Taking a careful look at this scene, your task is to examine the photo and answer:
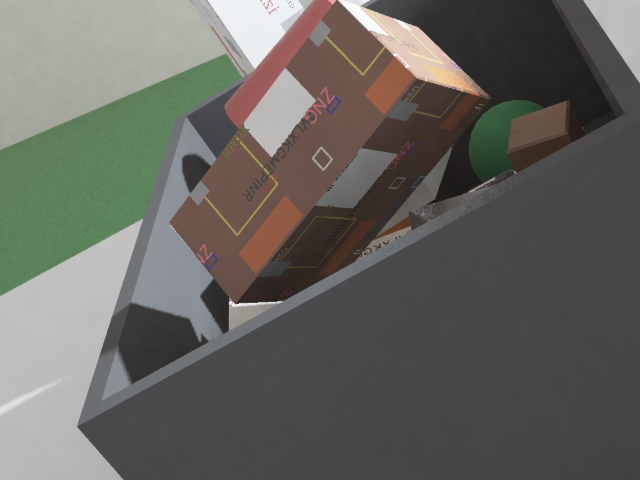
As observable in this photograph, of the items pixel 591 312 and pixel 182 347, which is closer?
pixel 591 312

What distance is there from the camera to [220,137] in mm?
916

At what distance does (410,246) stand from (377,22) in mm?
128

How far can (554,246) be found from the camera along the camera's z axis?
1.705 feet

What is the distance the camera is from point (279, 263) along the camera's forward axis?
600 mm

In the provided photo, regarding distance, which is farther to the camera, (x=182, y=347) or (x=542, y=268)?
(x=182, y=347)

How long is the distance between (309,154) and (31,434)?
56.6 centimetres

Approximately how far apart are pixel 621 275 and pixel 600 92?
0.399 metres

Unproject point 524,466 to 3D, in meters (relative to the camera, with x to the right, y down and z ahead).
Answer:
(0.098, 0.109, 0.574)

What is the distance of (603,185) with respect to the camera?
50.6 centimetres

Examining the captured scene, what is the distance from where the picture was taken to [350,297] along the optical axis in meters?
0.532

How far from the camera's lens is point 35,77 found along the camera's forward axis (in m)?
5.099

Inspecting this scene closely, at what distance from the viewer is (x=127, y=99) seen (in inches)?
191.45

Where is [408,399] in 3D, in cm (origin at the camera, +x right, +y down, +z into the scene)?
(4.1, 7.4, 55.7)

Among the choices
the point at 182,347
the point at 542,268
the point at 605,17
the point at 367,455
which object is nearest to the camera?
the point at 542,268

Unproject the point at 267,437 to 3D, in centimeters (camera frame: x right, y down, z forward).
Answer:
(-2.5, 9.4, 56.7)

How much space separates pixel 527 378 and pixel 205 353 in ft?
0.488

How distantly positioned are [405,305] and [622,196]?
4.15 inches

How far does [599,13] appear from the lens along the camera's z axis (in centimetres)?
107.8

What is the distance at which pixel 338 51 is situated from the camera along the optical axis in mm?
572

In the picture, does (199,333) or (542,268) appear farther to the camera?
(199,333)

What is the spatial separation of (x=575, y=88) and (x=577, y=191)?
16.02 inches

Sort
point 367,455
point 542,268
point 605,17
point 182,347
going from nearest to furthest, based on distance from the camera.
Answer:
point 542,268
point 367,455
point 182,347
point 605,17
